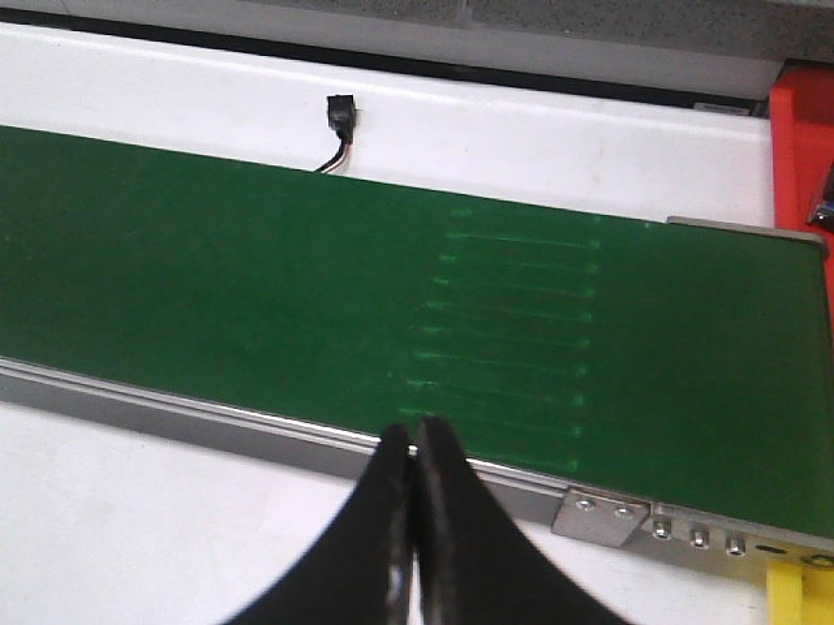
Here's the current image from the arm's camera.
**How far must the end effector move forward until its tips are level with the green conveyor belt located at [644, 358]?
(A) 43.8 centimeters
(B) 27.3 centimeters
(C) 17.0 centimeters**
C

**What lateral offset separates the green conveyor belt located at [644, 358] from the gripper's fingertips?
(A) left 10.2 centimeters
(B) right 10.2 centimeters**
B

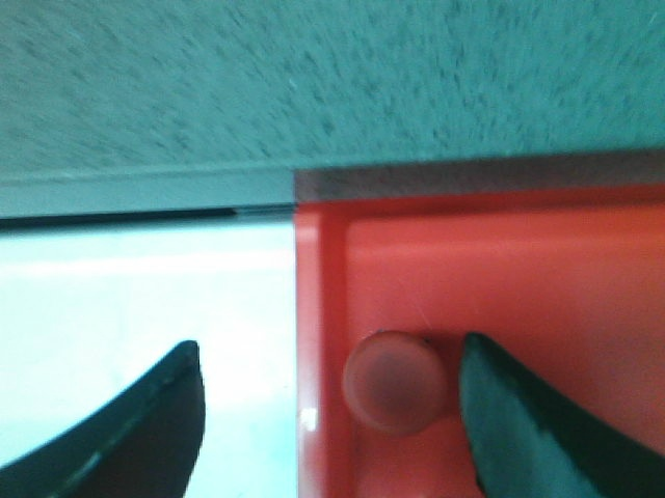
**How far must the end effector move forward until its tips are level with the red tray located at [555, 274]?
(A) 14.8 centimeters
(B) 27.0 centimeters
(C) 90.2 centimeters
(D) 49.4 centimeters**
A

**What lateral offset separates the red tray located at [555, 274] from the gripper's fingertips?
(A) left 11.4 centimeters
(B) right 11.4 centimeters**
B

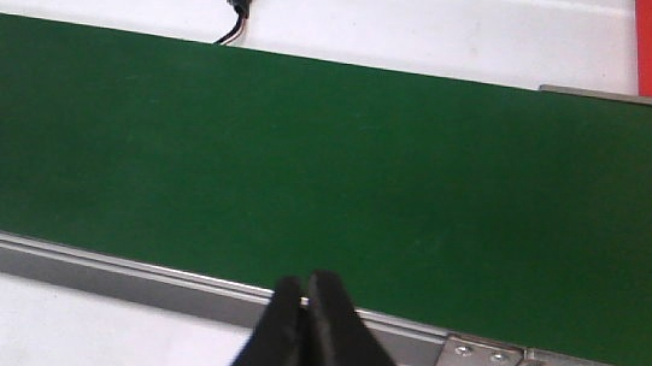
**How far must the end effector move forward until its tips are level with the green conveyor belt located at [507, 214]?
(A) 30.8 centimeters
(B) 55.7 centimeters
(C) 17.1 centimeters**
C

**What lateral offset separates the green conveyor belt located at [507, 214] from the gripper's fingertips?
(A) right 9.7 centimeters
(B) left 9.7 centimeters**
A

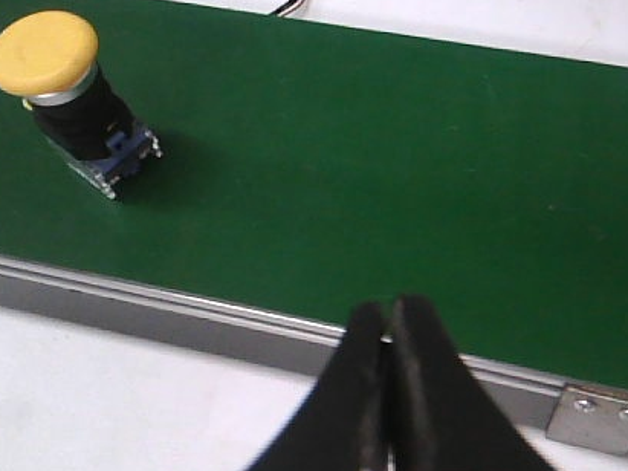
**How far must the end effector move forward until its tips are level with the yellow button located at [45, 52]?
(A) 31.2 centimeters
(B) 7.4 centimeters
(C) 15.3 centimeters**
C

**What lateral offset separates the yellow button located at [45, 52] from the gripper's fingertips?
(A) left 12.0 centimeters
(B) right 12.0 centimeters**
A

